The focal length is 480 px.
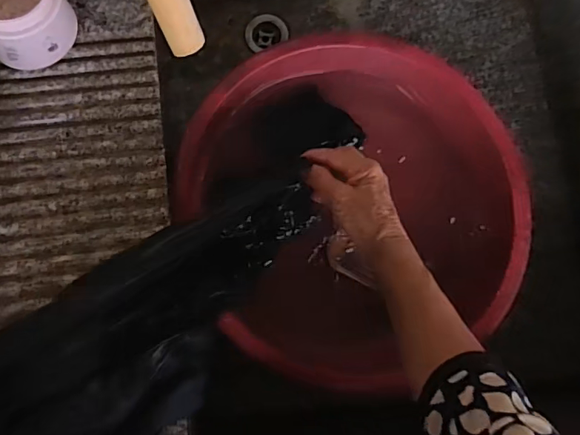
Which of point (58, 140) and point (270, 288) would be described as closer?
point (58, 140)

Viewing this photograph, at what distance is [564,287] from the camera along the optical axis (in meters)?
0.68

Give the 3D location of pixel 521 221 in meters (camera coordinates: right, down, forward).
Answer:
(0.236, 0.001, 0.565)

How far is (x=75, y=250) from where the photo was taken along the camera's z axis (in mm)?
455

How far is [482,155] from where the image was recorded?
22.56 inches

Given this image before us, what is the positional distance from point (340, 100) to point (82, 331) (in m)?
0.42

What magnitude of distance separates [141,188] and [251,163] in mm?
142

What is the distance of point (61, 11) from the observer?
17.78 inches

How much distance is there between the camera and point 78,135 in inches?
18.79

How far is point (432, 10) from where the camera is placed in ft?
2.31

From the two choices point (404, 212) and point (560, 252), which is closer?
point (404, 212)

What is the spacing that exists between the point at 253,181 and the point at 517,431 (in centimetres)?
33.3

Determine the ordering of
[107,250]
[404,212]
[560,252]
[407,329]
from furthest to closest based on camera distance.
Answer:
[560,252], [404,212], [107,250], [407,329]

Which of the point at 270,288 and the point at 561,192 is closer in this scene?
the point at 270,288

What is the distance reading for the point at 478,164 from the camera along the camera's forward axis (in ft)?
1.90

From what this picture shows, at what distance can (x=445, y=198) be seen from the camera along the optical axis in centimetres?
60.5

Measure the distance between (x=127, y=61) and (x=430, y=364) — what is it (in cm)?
41.4

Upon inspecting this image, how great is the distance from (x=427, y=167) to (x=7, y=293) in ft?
1.58

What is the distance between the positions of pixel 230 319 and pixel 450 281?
9.79 inches

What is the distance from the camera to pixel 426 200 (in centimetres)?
61.5

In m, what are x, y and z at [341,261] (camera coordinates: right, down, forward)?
(0.054, 0.048, 0.577)

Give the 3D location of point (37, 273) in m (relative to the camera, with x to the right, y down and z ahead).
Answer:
(-0.248, 0.055, 0.444)

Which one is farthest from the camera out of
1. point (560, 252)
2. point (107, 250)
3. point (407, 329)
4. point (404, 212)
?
point (560, 252)
